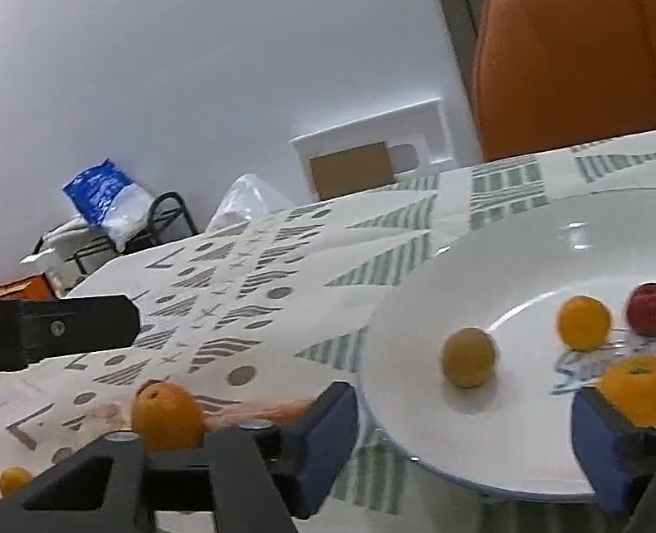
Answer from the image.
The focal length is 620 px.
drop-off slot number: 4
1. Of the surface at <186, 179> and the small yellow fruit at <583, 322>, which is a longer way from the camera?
the surface at <186, 179>
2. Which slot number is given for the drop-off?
Slot 4
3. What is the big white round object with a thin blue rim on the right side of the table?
It is a large white plate or shallow dish.
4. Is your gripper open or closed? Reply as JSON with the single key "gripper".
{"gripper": "open"}
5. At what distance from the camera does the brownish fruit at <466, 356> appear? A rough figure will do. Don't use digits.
twenty-six centimetres
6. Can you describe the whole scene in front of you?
A table with a white cloth patterned in green and grey holds a large white plate with several small round fruits on it, and more fruit lies on the cloth to the left. Dark gripper parts reach in from the bottom and left edges. Behind the table are a pale wall, a blue and white bag, a black wire rack and a brownish-orange chair back.
